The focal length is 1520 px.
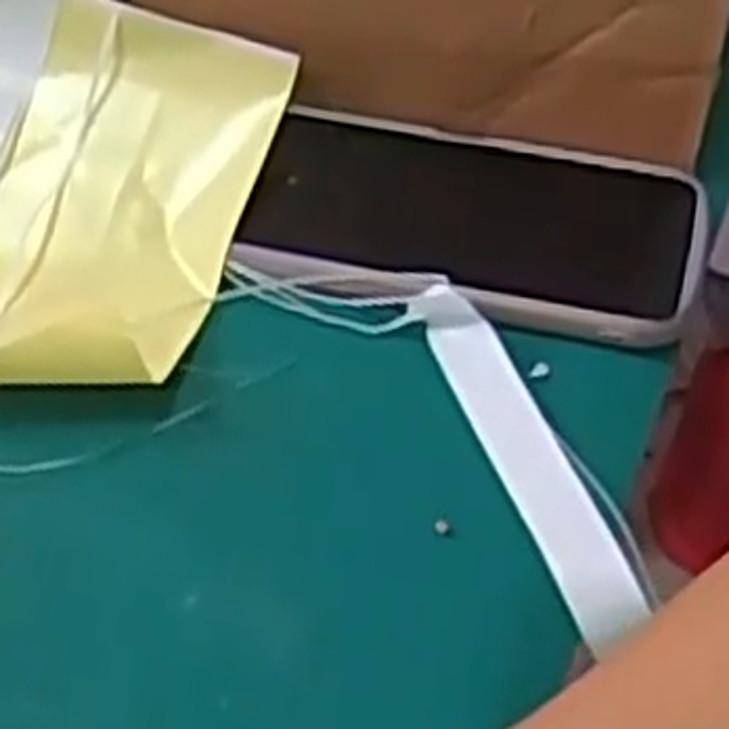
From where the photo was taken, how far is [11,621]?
1.488 ft

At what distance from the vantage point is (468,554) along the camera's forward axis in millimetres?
479

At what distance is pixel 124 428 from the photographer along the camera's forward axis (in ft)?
1.65

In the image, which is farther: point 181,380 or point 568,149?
point 568,149

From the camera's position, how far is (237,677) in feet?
1.47

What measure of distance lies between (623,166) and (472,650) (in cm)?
20.8

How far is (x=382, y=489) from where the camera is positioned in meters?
0.49

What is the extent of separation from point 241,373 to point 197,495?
0.171ft

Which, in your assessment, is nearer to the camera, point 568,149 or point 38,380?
point 38,380

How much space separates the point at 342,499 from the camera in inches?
19.34

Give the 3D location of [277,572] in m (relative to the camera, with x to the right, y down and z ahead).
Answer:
(-0.027, 0.065, 0.471)

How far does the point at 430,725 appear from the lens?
1.474 ft

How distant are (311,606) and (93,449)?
93 millimetres

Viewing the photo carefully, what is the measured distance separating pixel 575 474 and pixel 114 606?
0.15 meters

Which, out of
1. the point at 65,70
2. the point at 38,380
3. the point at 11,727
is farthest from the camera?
the point at 65,70

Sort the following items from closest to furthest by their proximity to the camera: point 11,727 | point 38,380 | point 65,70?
point 11,727
point 38,380
point 65,70

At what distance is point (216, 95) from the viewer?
0.57 m

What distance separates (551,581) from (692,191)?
0.18m

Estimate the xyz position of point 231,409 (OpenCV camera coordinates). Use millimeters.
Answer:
(-45, 15, 514)

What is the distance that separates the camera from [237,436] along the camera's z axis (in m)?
0.51

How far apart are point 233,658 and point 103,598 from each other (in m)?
0.04

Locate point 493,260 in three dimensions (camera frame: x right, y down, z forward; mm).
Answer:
(49, -40, 607)

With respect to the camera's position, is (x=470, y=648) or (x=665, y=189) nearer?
(x=470, y=648)
